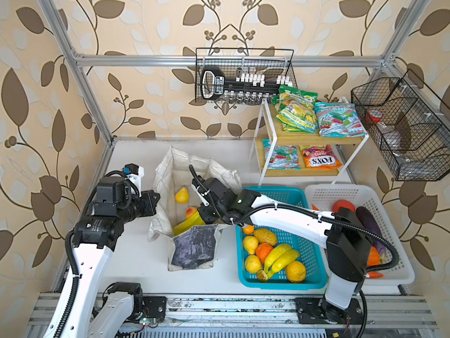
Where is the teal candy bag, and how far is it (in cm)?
(336, 120), 76.7 cm
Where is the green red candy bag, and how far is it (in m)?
(283, 157), 0.901 m
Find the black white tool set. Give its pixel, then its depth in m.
(214, 83), 0.850 m
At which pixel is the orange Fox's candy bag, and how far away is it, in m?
(318, 157), 0.910 m
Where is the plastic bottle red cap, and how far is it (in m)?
(373, 116), 0.824 m
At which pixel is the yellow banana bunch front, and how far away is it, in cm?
(279, 257), 78.7 cm
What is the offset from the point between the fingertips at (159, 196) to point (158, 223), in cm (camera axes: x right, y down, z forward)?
0.7, 6.8, -5.1
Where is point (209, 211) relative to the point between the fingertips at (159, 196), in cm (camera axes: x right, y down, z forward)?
15.3, 4.3, -0.7
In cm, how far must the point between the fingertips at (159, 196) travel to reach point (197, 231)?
16.0
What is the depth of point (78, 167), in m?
1.01
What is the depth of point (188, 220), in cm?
86.4
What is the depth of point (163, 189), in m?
0.79
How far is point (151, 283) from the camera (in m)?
0.84
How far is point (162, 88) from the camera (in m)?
1.05
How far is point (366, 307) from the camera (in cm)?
71.5
